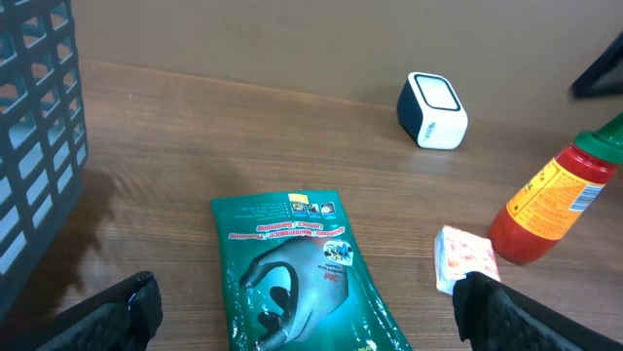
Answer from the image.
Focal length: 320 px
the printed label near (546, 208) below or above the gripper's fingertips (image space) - Above
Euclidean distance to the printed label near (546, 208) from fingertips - 31.5 cm
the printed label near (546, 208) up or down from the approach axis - Down
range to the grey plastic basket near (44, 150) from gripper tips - 22.4 cm
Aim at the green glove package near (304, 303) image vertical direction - Down
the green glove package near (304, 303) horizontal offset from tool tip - 0.7 cm to the left
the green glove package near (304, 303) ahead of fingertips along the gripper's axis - 10.5 cm
